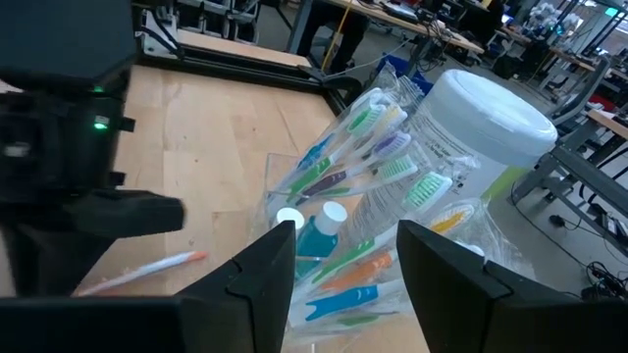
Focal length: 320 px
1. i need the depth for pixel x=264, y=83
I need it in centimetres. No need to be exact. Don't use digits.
sixty centimetres
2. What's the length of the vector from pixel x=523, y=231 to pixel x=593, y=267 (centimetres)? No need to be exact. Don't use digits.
forty-five centimetres
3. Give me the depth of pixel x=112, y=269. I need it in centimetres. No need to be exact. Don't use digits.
twenty-six centimetres
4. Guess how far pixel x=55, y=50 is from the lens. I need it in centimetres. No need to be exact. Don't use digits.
fifteen centimetres
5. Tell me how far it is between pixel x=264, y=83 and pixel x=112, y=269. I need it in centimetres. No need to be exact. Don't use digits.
forty-three centimetres
